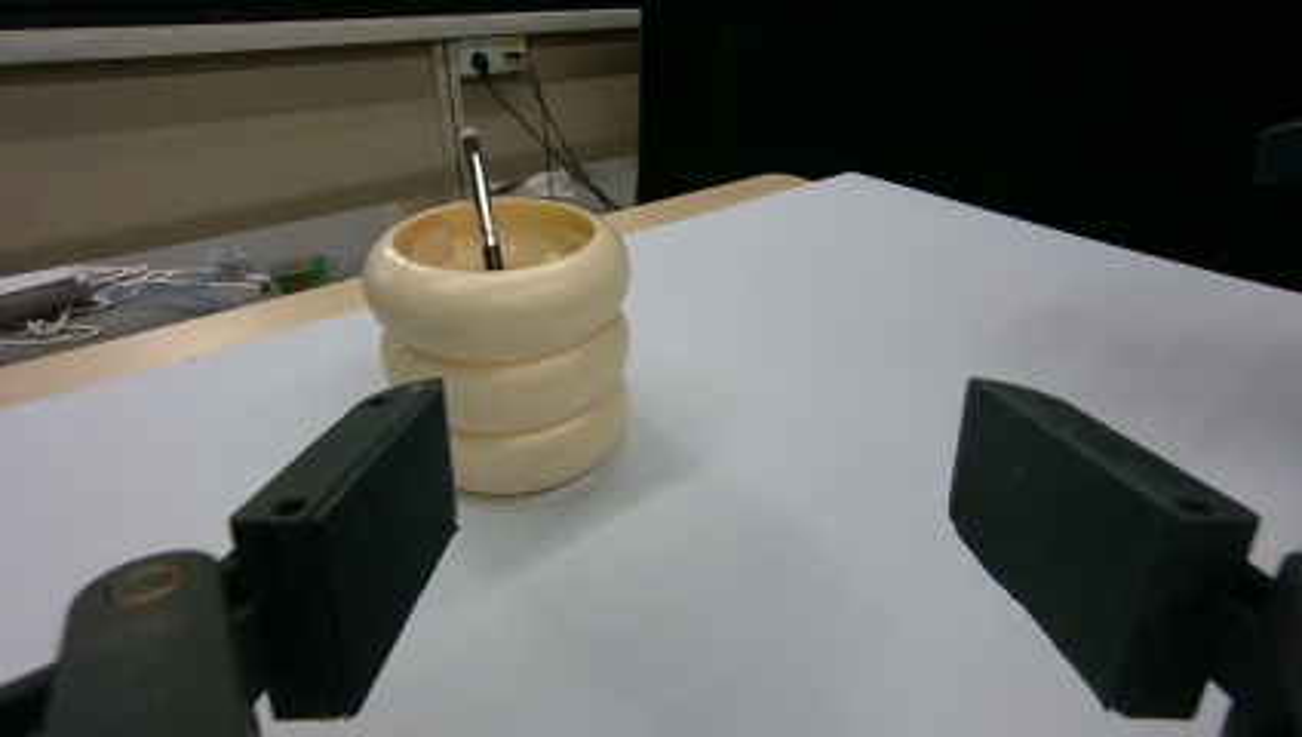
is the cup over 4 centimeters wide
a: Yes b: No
a
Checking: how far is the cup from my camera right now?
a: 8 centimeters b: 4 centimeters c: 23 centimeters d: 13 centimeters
c
